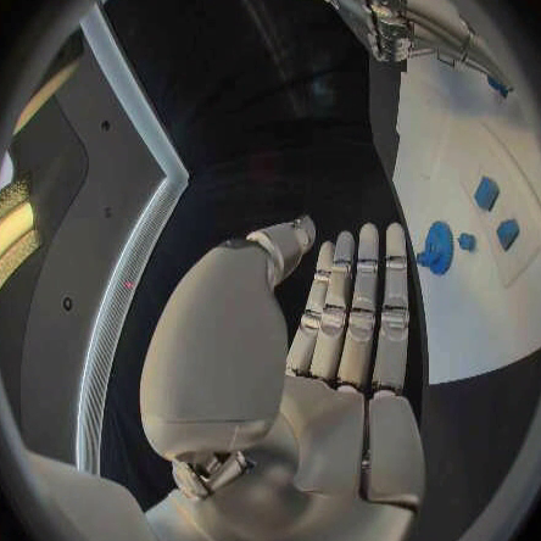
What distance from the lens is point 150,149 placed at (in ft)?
4.573

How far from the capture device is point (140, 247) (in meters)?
1.208

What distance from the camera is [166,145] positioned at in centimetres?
156.9

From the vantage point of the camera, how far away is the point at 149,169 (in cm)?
140.4

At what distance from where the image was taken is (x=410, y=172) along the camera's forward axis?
0.237 m

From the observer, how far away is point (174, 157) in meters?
1.641
